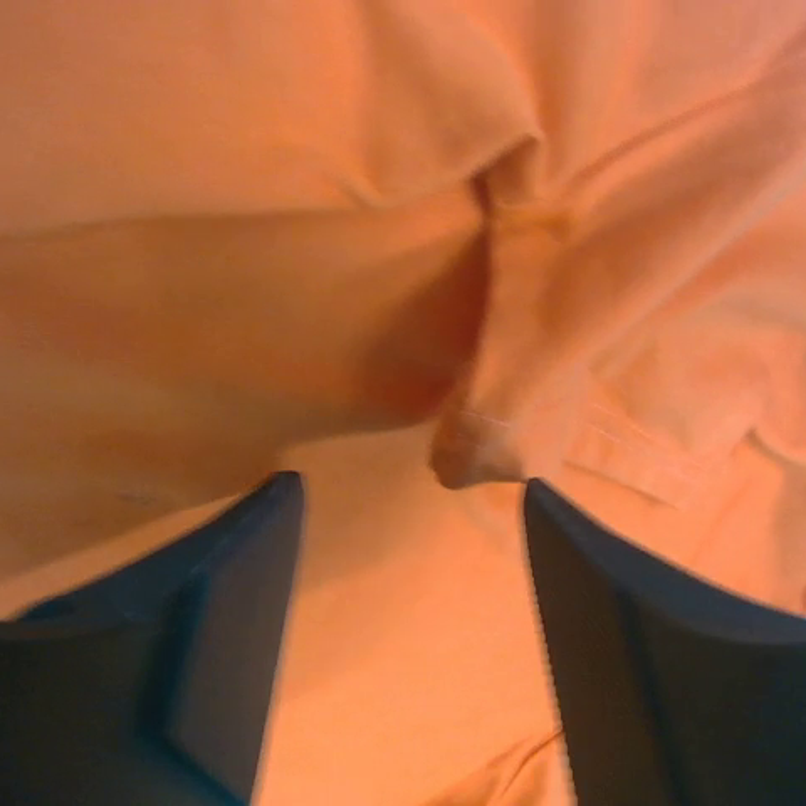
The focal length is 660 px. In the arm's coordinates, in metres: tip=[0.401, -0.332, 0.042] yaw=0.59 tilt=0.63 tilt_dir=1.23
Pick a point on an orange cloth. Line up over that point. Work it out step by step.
Orange cloth: pixel (615, 251)
Spot straight below the gripper: (367, 446)
Offset right in the picture ≈ 0.056 m
Offset up in the picture ≈ 0.047 m
Picture right, in the arm's axes = (cos(yaw), sin(yaw)) = (cos(0.59), sin(0.59)) = (0.831, 0.556)
Picture up, in the arm's axes = (-sin(yaw), cos(yaw)) = (-0.556, 0.831)
Move = offset right · picture right + offset up · picture up = 0.056 · (0.831, 0.556) + 0.047 · (-0.556, 0.831) = (0.020, 0.070) m
Goal = tip + move = (0.401, -0.332) + (0.020, 0.070) = (0.421, -0.262) m
Distance to move = √(0.020² + 0.070²) = 0.073 m
Lined up already (within 0.02 m)? 0.073 ≥ 0.02, so no
